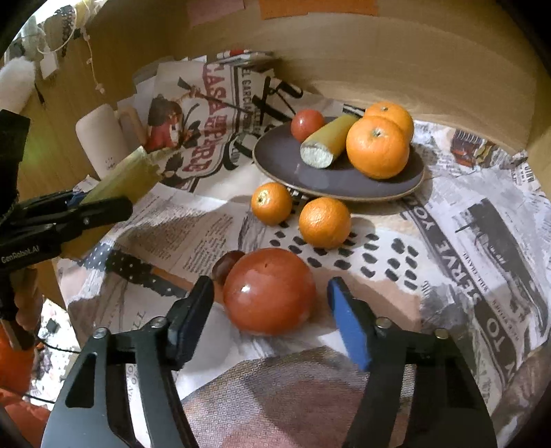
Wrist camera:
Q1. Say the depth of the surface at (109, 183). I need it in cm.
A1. Roughly 12.5 centimeters

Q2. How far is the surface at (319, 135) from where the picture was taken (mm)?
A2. Roughly 198 millimeters

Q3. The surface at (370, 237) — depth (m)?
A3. Roughly 0.152 meters

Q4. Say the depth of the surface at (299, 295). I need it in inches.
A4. Roughly 3.6 inches

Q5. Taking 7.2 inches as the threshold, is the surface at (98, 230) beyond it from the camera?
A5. Nope

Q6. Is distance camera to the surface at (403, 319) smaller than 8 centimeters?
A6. Nope

